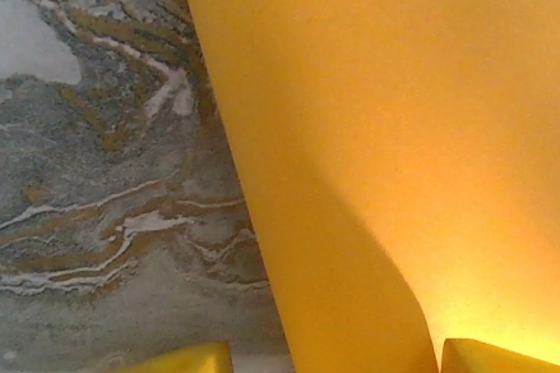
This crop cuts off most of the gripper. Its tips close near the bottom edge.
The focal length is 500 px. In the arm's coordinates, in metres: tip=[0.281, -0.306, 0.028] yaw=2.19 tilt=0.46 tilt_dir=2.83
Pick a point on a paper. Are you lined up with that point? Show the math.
Paper: pixel (424, 102)
Spot straight below the gripper: (322, 351)
Error right in the picture: about 0.020 m
Error up in the picture: about 0.048 m
Picture right, in the arm's axes = (cos(yaw), sin(yaw)) = (cos(2.19), sin(2.19)) = (-0.580, 0.814)
Picture up, in the arm's axes = (-sin(yaw), cos(yaw)) = (-0.814, -0.580)
Move = error right * picture right + error up * picture up = 0.020 * (-0.580, 0.814) + 0.048 * (-0.814, -0.580) = (-0.051, -0.012) m
Target = tip + move = (0.281, -0.306) + (-0.051, -0.012) = (0.230, -0.318) m
Distance to move = sqrt((-0.051)^2 + (-0.012)^2) = 0.052 m
Lined up (within 0.02 m)? 0.052 >= 0.02, so no
